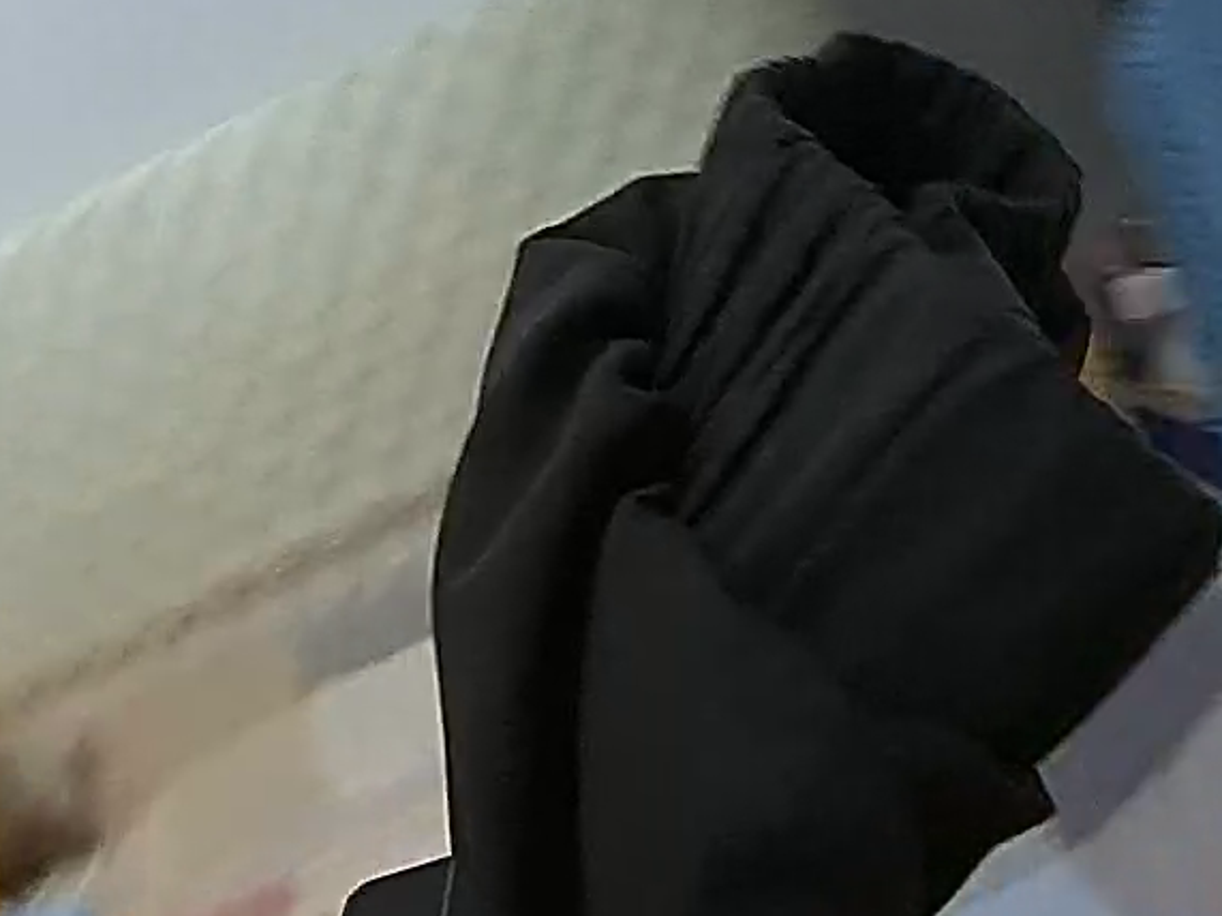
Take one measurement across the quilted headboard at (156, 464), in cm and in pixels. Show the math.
True span: about 36.7 cm
Edges: (35, 225), (229, 607)
Apparent span = sqrt((229 - 35)^2 + (607 - 225)^2) = 428 px
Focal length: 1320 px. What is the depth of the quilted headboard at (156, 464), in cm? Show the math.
Depth = focal length * true span / apparent span = 1320 * 36.7 / 428 = 113.2 cm
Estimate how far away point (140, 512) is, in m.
1.088
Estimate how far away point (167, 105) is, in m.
1.094
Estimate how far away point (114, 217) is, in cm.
103.9
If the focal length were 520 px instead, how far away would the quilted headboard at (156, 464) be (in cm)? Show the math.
Depth = focal length * true span / apparent span = 520 * 36.7 / 428 = 44.6 cm
